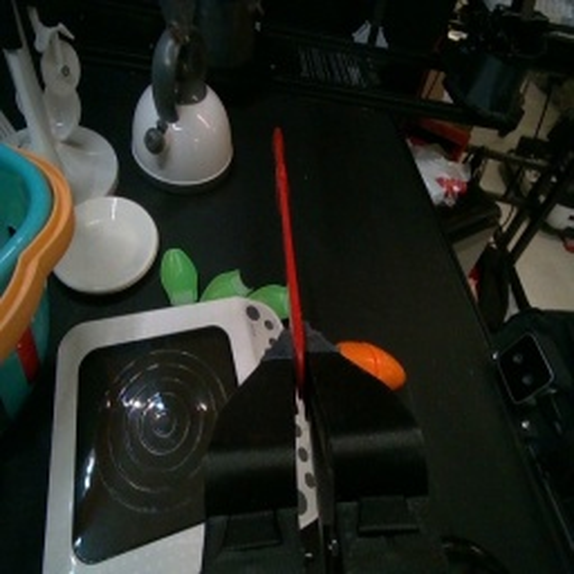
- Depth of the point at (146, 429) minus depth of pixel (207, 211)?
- That's about -6.3 in.
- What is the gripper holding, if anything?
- A long, thin red object
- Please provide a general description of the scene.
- A black table holds several kitchen-themed items, including a white kettle with a dark handle, a round white dish, and a flat panel with concentric rings. A black gripper extends from the bottom of the view, and a teal and orange container stands at the left edge. Assorted equipment and a pale floor are visible beyond the table on the right.
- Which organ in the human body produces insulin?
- The pancreas
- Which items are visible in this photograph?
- The photograph shows a kettle, a white dish, a white stand, a teal and orange container, a toy-like cooktop with a ring pattern, green pieces, an orange object, and a long red object on a black table.
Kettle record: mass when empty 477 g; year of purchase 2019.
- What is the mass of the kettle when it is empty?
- The mass of the kettle when empty is 477 g.
